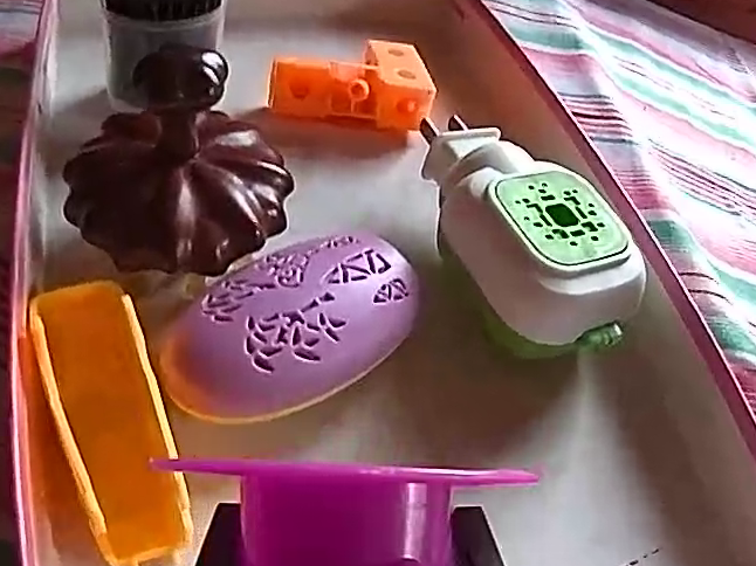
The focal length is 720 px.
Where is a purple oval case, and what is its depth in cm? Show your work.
Location: (315, 313)
Opposite edges: (254, 261), (323, 398)
Size in the image = sqrt((323 - 254)^2 + (398 - 261)^2) = 153 px
True size ≈ 3.9 cm
Distance = focal length * true size / size in the image = 720 * 3.9 / 153 = 18.4 cm
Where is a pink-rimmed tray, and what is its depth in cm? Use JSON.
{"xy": [659, 519], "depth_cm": 18.9}
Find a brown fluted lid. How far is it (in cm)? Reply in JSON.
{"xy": [178, 187], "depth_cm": 17.9}
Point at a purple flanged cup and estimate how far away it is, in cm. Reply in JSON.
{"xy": [348, 551], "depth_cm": 8.7}
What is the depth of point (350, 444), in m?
0.186
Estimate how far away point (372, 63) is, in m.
0.264
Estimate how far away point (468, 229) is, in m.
0.196
